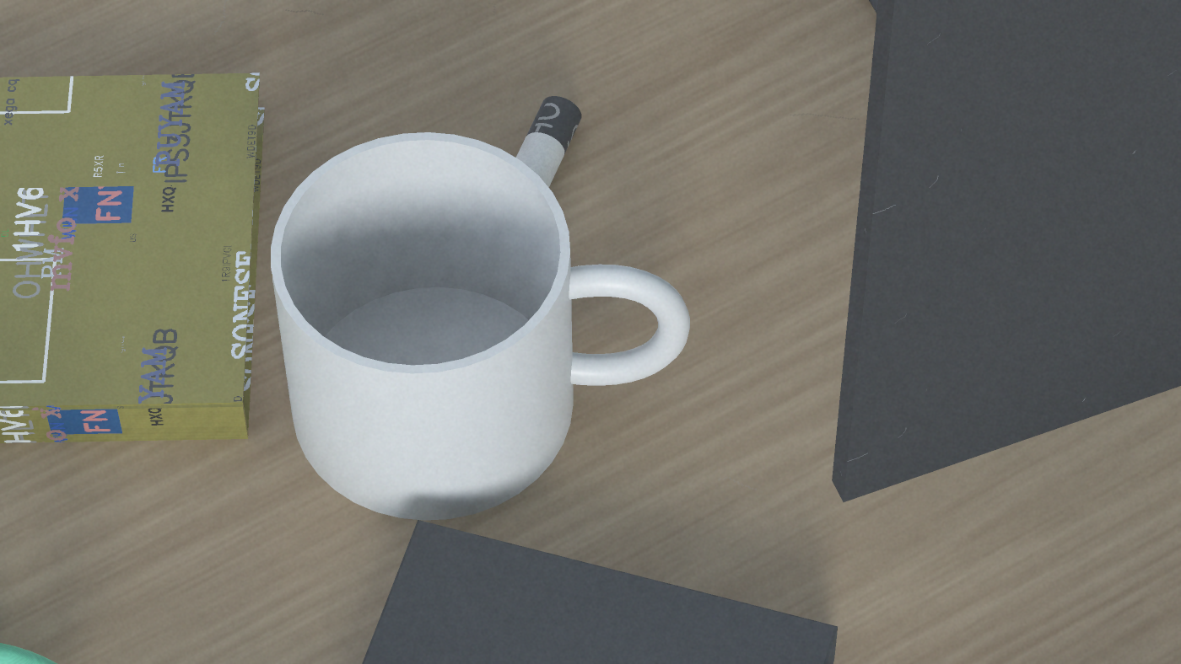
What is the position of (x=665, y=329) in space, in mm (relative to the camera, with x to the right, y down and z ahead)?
(23, -1, 1041)

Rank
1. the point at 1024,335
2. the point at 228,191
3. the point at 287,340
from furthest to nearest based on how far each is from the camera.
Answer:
the point at 228,191, the point at 287,340, the point at 1024,335

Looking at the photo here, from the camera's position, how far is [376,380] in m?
1.00

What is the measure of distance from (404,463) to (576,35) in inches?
8.13

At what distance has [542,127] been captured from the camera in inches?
44.50

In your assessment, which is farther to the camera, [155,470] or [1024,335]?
[155,470]

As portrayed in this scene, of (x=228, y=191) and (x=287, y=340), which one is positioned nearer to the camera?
(x=287, y=340)

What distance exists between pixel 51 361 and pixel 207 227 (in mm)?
70

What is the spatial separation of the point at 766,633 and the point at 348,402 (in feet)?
0.47

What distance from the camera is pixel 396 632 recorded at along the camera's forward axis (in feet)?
3.31

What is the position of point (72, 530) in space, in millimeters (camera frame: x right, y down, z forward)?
(-162, 62, 1057)

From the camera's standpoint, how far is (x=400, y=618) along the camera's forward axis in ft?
3.32

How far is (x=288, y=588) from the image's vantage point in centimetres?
104.5

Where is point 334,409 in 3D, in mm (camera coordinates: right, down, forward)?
(-78, 24, 1023)

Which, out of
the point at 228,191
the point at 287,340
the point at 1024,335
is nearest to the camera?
the point at 1024,335

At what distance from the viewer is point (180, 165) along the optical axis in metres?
1.11

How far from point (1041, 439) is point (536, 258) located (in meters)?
0.17

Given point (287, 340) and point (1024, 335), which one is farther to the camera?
point (287, 340)

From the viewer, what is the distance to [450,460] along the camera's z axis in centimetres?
103.2

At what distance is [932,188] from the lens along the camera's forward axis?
84.9cm

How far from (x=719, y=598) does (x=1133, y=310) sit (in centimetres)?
16.2

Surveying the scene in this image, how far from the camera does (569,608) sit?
101.4 centimetres

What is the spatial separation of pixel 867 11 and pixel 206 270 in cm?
25.4
